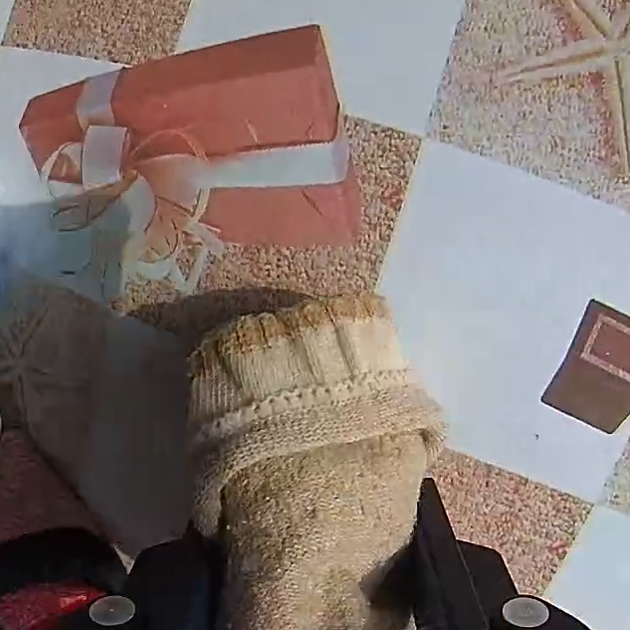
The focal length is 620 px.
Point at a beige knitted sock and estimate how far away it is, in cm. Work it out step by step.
Position in the image: (315, 432)
Endpoints: (199, 527), (413, 516)
Apparent size = sqrt((413 - 199)^2 + (527 - 516)^2) = 214 px
Actual size: about 3.4 cm
Depth = focal length * actual size / apparent size = 620 * 3.4 / 214 = 9.9 cm
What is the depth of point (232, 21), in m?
0.13
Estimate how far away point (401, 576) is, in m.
0.09
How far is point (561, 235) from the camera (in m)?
0.12
